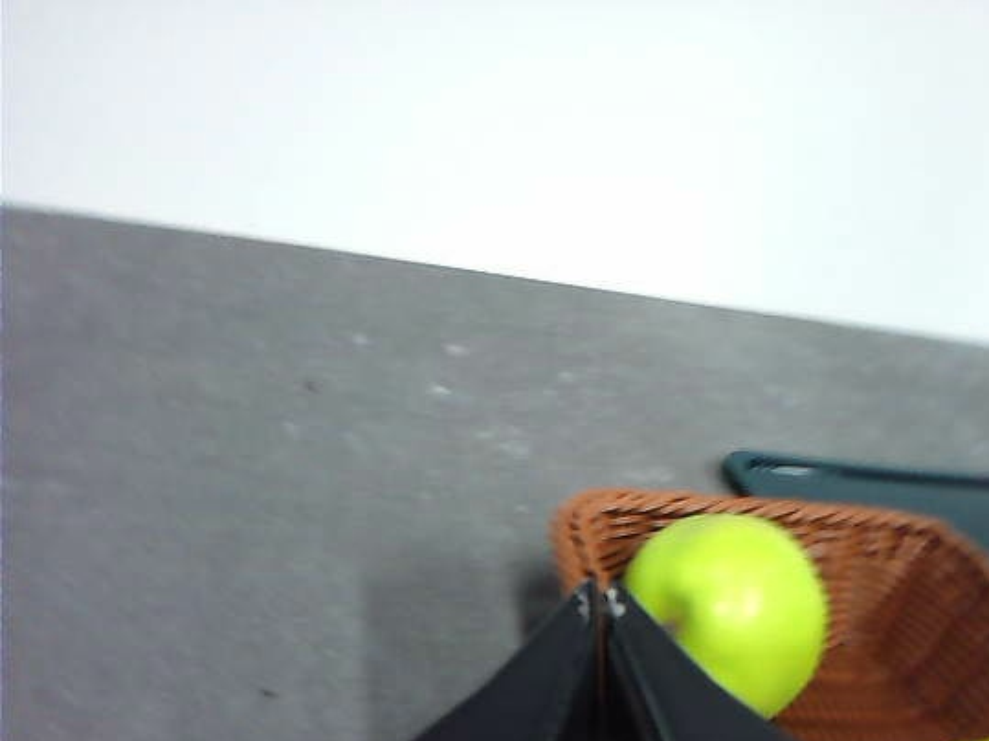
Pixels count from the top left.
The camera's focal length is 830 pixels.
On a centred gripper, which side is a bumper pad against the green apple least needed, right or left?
left

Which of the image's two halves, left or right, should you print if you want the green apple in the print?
right

